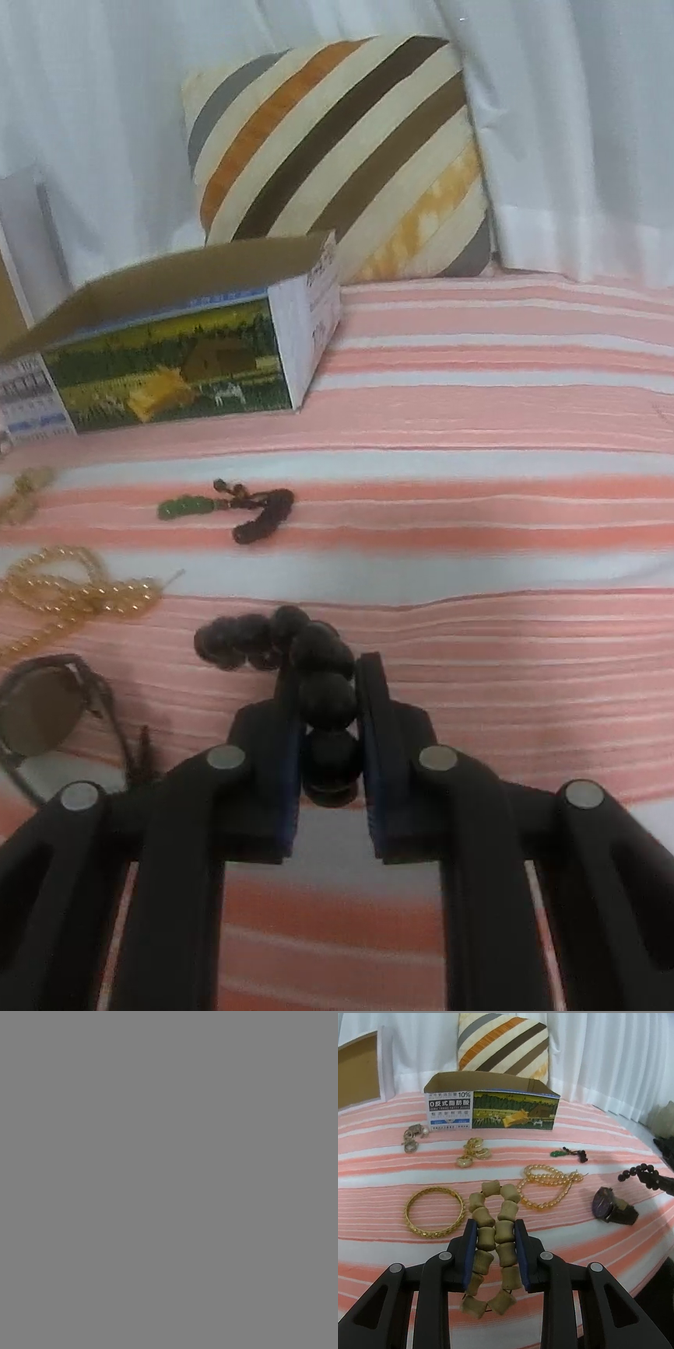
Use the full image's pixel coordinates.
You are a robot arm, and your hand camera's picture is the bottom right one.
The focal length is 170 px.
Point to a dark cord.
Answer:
(569,1154)

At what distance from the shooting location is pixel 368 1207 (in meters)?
0.146

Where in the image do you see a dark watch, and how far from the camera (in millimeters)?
[614,1208], 162 millimeters

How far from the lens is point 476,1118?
30.2 centimetres

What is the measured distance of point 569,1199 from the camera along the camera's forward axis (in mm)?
207

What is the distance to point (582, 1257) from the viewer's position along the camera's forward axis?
0.144 meters

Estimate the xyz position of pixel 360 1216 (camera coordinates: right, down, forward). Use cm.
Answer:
(-16.6, 4.1, 13.5)

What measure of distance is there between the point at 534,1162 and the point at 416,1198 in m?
0.178

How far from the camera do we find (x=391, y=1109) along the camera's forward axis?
0.392m

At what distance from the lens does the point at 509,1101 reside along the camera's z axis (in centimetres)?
29.4

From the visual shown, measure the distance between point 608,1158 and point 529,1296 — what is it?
327mm

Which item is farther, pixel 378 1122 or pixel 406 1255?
pixel 378 1122

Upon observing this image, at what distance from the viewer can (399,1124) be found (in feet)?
1.017

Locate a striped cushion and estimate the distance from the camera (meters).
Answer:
(504, 1046), 0.481 meters

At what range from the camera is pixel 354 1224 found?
12.4 centimetres

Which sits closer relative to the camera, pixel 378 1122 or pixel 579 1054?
pixel 378 1122

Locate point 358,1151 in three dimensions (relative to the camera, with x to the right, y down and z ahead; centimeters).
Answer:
(-28.0, -5.8, 22.2)

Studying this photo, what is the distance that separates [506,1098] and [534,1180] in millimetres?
172

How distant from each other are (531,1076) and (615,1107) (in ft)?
2.092

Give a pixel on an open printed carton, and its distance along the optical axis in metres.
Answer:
[492, 1110], 0.298 metres

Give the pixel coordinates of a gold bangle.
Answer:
(435, 1212)

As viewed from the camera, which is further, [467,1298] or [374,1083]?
[374,1083]

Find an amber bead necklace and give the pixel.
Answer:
(546, 1188)
